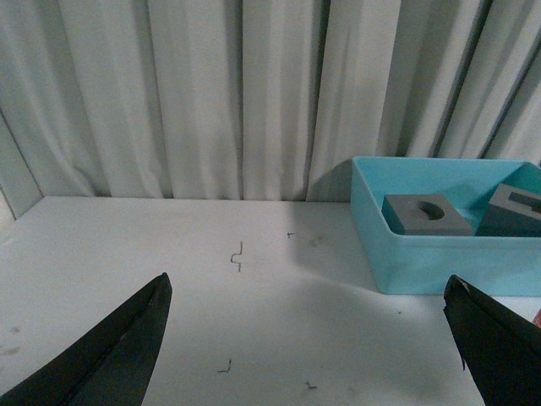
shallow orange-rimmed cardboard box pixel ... not visible
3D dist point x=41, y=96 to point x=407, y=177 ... 24.7 in
